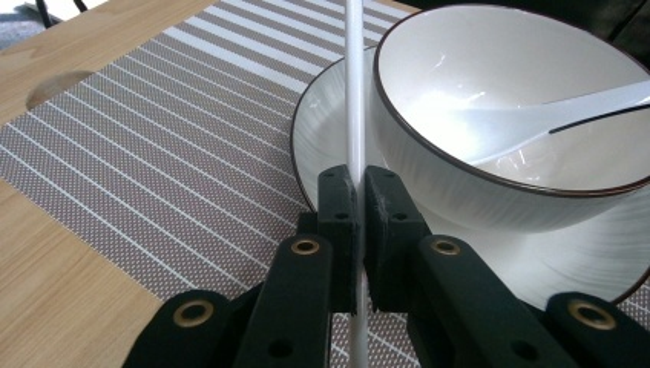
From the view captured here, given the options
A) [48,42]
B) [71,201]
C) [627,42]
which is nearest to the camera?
[71,201]

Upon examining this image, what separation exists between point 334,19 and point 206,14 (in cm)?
11.3

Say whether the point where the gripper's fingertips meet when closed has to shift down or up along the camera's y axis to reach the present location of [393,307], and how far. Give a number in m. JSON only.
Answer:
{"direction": "down", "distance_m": 0.023}

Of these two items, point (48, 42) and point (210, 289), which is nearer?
point (210, 289)

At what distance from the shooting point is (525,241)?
0.531 feet

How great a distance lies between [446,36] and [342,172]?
0.348 feet

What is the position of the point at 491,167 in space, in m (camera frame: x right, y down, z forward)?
(0.078, -0.008, 0.157)

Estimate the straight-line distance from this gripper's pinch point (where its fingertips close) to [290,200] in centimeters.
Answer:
7.3

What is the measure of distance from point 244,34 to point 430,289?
0.27 metres

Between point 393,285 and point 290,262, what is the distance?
2.9cm

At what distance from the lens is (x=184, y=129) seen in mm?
210

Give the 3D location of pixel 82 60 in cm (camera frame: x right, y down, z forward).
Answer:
(-18.3, -9.4, 24.9)

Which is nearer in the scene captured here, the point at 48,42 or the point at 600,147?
the point at 600,147

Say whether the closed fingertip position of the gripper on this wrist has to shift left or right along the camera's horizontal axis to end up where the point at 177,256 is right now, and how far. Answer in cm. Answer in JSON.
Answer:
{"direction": "left", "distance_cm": 8.1}

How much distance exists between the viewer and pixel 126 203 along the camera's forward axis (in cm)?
17.7

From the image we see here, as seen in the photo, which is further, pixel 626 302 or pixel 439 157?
pixel 626 302

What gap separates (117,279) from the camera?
0.503ft

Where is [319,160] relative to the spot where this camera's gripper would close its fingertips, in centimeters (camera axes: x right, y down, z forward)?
(-1.3, -2.0, 6.3)

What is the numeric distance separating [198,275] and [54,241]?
7.6cm

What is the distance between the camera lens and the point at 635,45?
2.869ft

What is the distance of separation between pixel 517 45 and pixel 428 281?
15.2 centimetres

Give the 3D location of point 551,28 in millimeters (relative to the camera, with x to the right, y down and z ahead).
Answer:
(109, -75, 159)

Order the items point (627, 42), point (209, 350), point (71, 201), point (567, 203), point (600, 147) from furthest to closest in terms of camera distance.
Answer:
point (627, 42), point (71, 201), point (600, 147), point (567, 203), point (209, 350)

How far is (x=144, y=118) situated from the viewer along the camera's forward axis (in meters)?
0.21

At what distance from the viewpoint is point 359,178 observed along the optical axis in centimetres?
10.1

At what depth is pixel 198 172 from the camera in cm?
19.0

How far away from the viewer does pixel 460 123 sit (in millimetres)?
166
